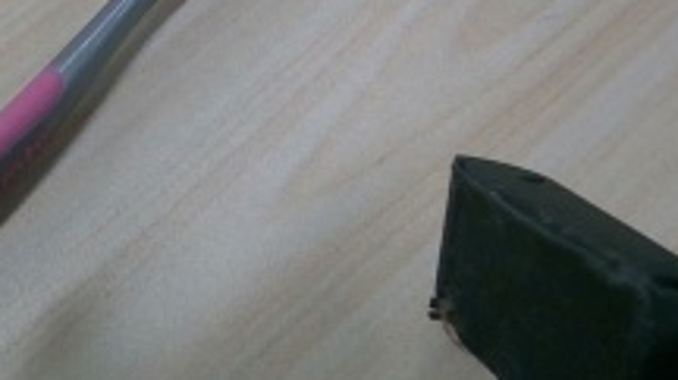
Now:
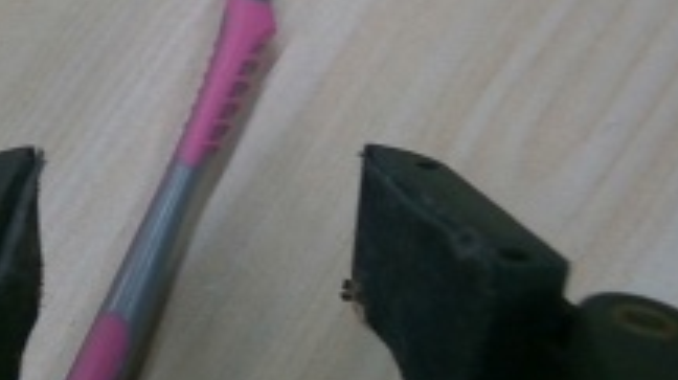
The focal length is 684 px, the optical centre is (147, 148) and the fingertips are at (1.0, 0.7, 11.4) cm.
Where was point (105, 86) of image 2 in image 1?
out of view
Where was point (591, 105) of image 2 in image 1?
out of view
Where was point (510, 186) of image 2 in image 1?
[443, 47]
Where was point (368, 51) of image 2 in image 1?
out of view
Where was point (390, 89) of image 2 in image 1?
out of view
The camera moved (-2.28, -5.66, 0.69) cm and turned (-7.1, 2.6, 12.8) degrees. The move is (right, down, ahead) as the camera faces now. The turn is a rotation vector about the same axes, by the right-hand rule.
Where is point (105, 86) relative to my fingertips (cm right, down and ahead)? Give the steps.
Match in image 1: out of view, so can't triangulate
Estimated depth ≈ 14.8 cm
Right of the camera = (x − centre x) × depth ÷ focal length = (105 − 147) × 14.8 ÷ 684 = -0.9 cm
Down from the camera = (y − centre y) × depth ÷ focal length = (86 − 148) × 14.8 ÷ 684 = -1.3 cm
Offset = (right, down, depth) − fingertips = (-0.9, -1.3, 14.8) − (1.0, 0.7, 11.4) = (-1.9, -2.0, 3.4) cm
If I closed now, would that point be between the fingertips? no
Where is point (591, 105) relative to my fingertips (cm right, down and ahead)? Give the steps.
Match in image 1: out of view, so can't triangulate
Estimated depth ≈ 13.1 cm
Right of the camera = (x − centre x) × depth ÷ focal length = (591 − 147) × 13.1 ÷ 684 = 8.5 cm
Down from the camera = (y − centre y) × depth ÷ focal length = (105 − 148) × 13.1 ÷ 684 = -0.8 cm
Offset = (right, down, depth) − fingertips = (8.5, -0.8, 13.1) − (1.0, 0.7, 11.4) = (7.5, -1.5, 1.7) cm
If I closed now, would that point be between the fingertips? no
